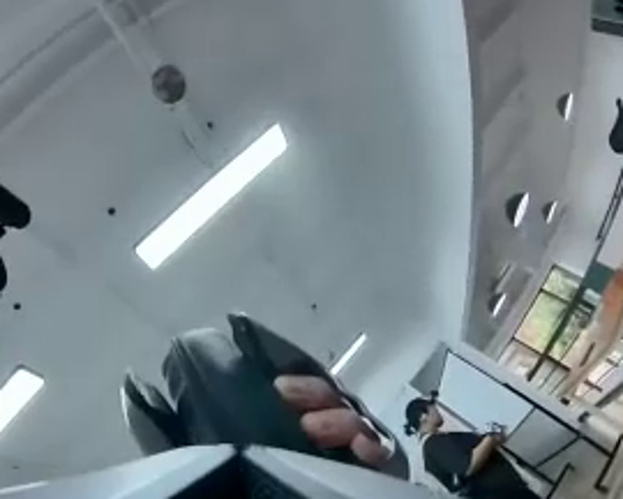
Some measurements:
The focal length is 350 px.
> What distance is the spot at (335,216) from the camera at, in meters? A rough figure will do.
4.25 m from the camera.
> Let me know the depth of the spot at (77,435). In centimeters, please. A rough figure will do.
Around 278 cm.
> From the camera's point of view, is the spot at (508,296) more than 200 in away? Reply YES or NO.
YES
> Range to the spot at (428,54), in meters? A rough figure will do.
I'd estimate 2.38 m.
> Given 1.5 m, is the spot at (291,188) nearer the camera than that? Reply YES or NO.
NO
